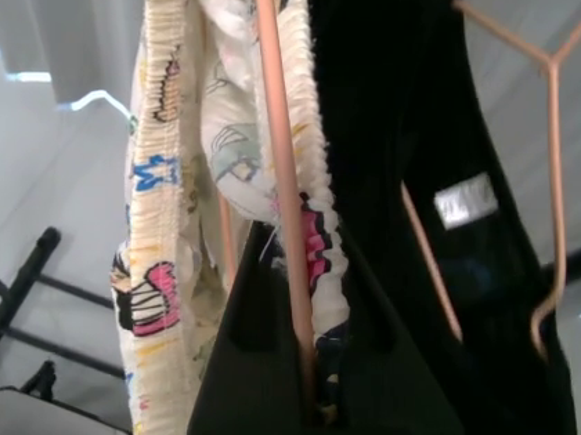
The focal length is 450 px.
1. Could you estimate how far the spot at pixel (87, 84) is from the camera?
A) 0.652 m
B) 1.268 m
B
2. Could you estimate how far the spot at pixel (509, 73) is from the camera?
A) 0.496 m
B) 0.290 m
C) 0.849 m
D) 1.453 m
C
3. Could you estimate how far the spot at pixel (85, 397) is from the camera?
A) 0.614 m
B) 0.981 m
B
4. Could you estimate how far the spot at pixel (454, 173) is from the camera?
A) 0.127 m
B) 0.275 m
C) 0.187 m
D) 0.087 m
B
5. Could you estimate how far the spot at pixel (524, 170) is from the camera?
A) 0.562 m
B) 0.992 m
B
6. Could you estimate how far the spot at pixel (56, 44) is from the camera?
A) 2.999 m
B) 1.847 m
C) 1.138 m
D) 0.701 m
C
